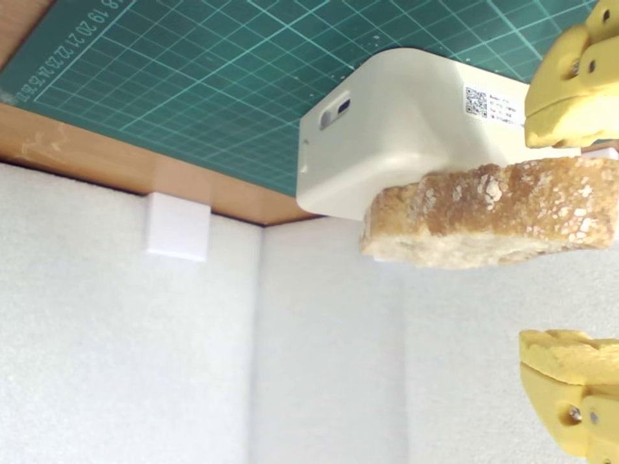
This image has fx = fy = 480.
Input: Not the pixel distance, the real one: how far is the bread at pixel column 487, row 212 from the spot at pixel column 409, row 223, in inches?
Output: about 1.8in
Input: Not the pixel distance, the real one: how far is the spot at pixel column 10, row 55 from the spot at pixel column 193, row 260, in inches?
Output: about 12.6in
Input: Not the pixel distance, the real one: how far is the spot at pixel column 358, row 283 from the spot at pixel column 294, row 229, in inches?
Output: about 5.1in
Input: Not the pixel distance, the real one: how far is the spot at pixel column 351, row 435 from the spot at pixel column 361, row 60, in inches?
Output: about 15.3in
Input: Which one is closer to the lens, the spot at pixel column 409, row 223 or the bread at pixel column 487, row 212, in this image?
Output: the bread at pixel column 487, row 212
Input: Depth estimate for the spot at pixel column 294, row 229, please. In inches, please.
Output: about 24.2in
